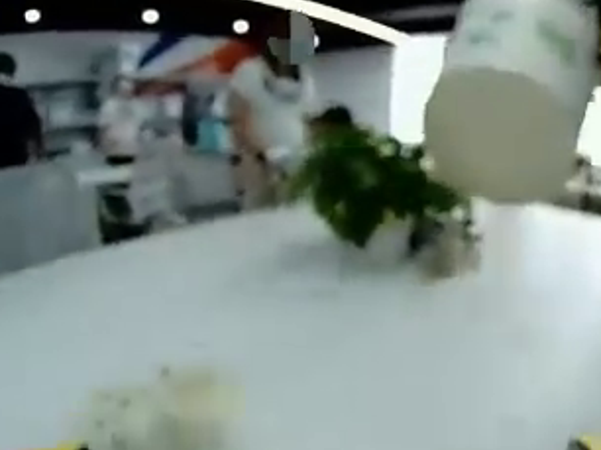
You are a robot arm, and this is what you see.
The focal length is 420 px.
- From this vantage point, how far off is the potted plant at x=376, y=181?
- 79.5 centimetres.
- Distance of the table at x=238, y=299 from the lens?
- 74.4 centimetres.
- For my depth test, please say which of the point at x=391, y=16 and the point at x=38, y=99 is the farther object.
- The point at x=391, y=16.
- Quick check: how far is the potted plant at x=376, y=181 from the point at x=493, y=368?
- 41.8 centimetres.
- Looking at this photo, what's the depth of the point at x=344, y=368?
- 52.5 centimetres.
- Please report the distance between the lens and the point at x=482, y=30.
- 12.4 centimetres.
- camera to the point at x=552, y=101 distance pls
- 10.4 centimetres.
- How far is the point at x=69, y=99 from me, looking through this camera?
- 437.3 centimetres.
